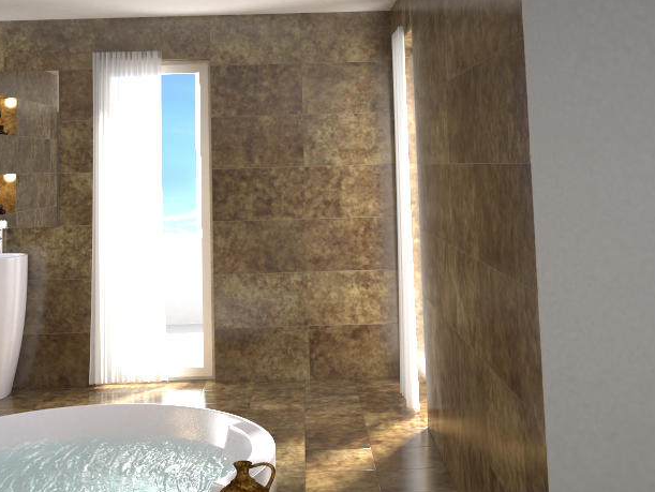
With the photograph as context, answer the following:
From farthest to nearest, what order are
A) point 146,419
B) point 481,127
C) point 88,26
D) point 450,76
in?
point 88,26
point 146,419
point 450,76
point 481,127

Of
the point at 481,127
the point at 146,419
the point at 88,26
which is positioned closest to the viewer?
the point at 481,127

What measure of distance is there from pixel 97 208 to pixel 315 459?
248 centimetres

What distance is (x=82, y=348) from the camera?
6.47m

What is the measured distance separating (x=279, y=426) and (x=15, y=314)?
214 centimetres

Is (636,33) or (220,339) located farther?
(220,339)

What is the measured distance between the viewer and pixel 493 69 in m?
3.01

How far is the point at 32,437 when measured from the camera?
16.3 ft

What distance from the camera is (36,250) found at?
6.41 m

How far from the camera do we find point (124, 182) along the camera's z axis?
6.35m

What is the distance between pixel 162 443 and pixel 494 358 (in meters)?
2.20

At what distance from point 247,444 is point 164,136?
59.6ft

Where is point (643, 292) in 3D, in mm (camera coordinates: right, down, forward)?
(872, 119, 2649)

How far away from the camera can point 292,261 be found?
254 inches

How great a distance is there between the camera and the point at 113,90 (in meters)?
6.28

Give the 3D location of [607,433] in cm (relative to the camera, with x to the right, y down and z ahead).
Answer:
(76, 49, 268)

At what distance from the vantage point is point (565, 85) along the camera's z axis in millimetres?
2593

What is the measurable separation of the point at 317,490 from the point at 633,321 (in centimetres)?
215

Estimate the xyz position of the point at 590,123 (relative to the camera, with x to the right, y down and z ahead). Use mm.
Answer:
(739, -343, 2605)

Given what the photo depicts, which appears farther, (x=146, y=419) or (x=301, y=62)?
(x=301, y=62)

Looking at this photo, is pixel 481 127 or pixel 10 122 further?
pixel 10 122

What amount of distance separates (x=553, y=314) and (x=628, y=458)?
0.43 m

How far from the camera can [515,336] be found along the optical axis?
9.75 ft
